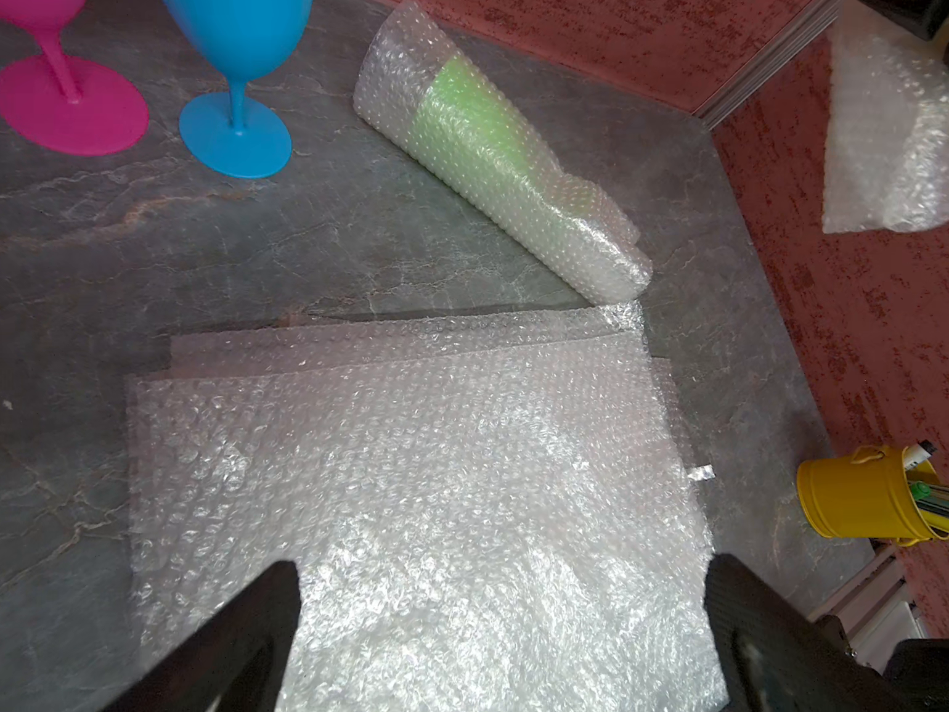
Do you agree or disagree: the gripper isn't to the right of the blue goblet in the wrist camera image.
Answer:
disagree
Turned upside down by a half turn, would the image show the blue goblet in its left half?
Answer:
no
